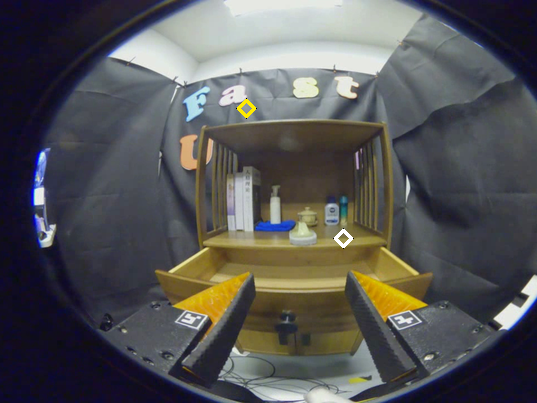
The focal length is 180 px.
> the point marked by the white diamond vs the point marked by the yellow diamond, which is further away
the point marked by the yellow diamond
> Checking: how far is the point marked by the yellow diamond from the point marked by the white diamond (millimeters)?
1205 millimetres
